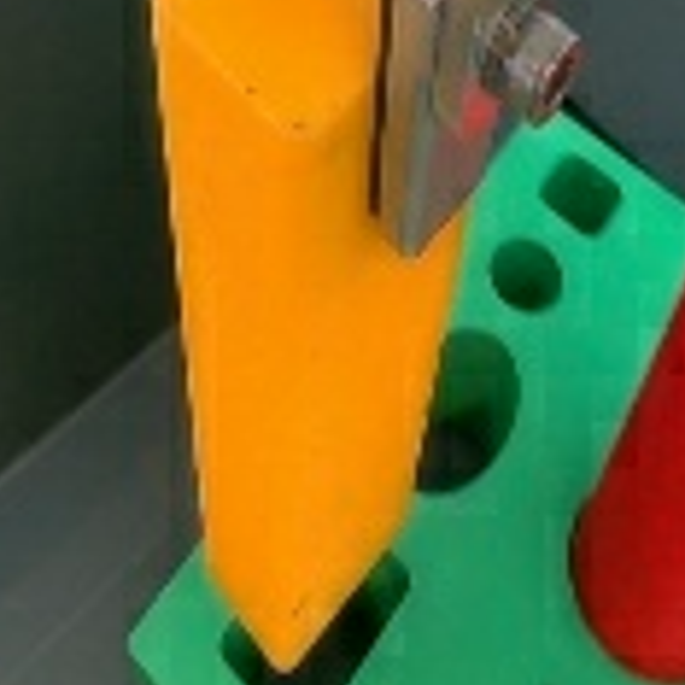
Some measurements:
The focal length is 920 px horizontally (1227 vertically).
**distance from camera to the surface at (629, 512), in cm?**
Roughly 24.4 cm from the viewpoint.

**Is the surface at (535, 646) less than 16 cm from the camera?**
no

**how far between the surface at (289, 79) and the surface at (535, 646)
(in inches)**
The distance is about 7.4 in.

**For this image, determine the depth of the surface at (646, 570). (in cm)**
Depth: 24.6 cm.

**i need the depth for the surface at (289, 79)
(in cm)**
12.7 cm or so.

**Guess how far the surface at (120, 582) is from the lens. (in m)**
0.327 m.

